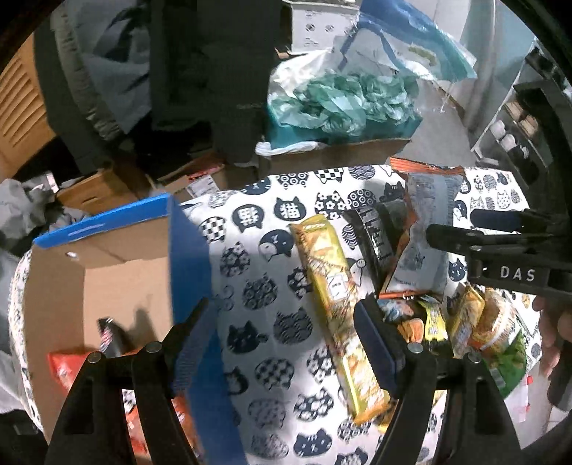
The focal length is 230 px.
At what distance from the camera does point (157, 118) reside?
37.8 centimetres

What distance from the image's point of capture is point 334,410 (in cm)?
16.8

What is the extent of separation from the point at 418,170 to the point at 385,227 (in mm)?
77

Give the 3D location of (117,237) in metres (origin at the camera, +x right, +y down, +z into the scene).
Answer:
(-0.171, 0.003, 0.181)

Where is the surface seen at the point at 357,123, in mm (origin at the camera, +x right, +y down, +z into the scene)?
(107, -163, 296)

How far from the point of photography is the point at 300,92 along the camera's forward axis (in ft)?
1.191

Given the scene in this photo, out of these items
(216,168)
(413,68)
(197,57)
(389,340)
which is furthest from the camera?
(216,168)

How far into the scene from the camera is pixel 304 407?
0.169m

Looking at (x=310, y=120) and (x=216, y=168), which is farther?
(x=216, y=168)

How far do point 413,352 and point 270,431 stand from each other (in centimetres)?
19.4

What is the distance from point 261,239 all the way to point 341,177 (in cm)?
12.9

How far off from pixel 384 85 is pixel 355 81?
52mm

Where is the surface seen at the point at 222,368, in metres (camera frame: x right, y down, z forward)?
(-0.064, 0.138, 0.193)

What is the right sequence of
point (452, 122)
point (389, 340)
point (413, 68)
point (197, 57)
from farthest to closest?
point (452, 122), point (197, 57), point (413, 68), point (389, 340)

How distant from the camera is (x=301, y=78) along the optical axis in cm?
37.8

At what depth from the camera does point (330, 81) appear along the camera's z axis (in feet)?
1.058

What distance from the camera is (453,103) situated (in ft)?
3.562

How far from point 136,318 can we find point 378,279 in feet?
0.948

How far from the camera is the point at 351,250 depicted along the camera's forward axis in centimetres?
25.2

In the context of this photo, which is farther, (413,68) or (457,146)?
(457,146)

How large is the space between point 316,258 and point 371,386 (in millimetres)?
136

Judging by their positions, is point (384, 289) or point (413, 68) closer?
point (384, 289)

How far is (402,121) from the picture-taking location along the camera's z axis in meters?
0.337
